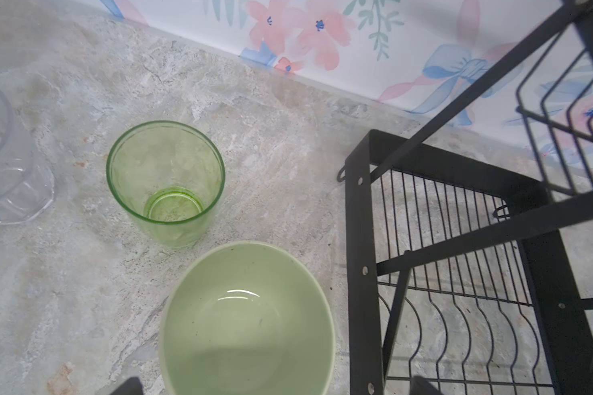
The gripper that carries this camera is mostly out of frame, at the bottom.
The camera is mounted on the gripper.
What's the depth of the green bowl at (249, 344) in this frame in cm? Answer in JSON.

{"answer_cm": 23.2}

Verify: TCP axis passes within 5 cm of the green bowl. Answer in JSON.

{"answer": false}

